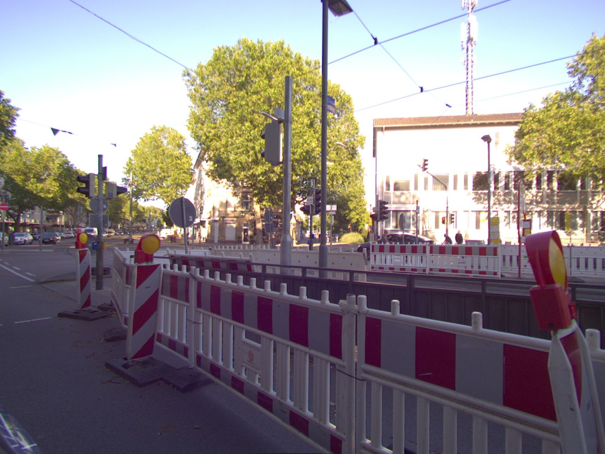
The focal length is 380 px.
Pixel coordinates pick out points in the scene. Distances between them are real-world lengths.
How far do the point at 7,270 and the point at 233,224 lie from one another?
39.3 metres

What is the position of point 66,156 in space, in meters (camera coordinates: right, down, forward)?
(-46.34, -13.40, 73.31)

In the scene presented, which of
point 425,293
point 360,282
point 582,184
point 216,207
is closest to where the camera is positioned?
point 360,282

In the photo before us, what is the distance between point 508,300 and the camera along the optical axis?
8.69 meters

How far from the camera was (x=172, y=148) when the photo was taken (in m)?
62.1

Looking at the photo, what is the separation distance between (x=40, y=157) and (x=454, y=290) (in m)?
74.9

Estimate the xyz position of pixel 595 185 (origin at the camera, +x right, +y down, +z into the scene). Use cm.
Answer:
(2239, -307, 2911)

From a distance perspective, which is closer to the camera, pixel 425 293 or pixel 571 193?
pixel 425 293

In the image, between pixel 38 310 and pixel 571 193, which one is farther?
pixel 571 193

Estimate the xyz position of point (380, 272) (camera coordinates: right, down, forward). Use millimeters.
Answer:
(852, 486, 4143)

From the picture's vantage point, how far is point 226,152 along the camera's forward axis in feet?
126

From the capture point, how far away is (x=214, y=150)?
38.1m

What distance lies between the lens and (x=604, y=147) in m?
24.2

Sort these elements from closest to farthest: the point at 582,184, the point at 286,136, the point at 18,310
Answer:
the point at 286,136, the point at 18,310, the point at 582,184

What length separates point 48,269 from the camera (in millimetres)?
15343

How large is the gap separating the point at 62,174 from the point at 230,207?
122ft

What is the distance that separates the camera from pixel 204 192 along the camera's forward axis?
217 feet

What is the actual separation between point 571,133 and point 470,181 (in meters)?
10.3

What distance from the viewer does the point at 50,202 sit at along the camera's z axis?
63.6m

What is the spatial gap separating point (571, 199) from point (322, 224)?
39565mm

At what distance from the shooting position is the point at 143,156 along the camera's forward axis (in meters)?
58.4

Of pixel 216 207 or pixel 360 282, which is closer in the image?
pixel 360 282

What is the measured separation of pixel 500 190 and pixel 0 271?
1506 inches
